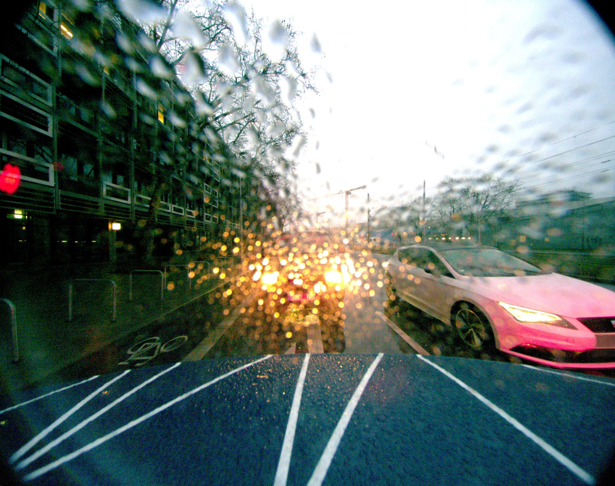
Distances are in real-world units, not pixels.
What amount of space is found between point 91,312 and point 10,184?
954cm

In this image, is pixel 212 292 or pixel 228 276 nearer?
pixel 212 292

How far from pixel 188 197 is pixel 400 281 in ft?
94.7

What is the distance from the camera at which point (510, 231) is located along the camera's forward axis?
4418cm

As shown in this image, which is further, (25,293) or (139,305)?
(25,293)

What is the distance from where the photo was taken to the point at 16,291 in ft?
24.2

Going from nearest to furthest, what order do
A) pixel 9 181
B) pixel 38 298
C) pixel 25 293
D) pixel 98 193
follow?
pixel 38 298 → pixel 25 293 → pixel 9 181 → pixel 98 193

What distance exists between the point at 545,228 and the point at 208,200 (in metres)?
56.3

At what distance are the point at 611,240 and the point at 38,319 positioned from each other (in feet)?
173

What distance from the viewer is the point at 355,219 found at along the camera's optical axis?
43.0 metres

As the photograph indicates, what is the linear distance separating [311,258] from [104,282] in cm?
955

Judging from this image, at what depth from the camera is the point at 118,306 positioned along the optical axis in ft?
19.2

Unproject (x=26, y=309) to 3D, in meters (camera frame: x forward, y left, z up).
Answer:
(5.55, 7.24, -1.63)

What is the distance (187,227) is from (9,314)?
66.1ft

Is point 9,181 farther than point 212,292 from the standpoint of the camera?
Yes

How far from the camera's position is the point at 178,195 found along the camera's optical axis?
2471 centimetres

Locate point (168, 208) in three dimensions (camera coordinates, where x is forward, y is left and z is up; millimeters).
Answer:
(22330, 14487, 3756)

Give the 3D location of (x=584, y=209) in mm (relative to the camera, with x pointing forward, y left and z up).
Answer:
(31896, -40812, 5232)

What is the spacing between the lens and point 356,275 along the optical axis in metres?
10.4

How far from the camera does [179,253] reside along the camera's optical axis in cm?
2475

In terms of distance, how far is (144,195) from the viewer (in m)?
19.5

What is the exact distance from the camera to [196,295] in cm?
730

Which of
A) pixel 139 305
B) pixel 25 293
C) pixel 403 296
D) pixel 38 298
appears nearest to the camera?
pixel 403 296
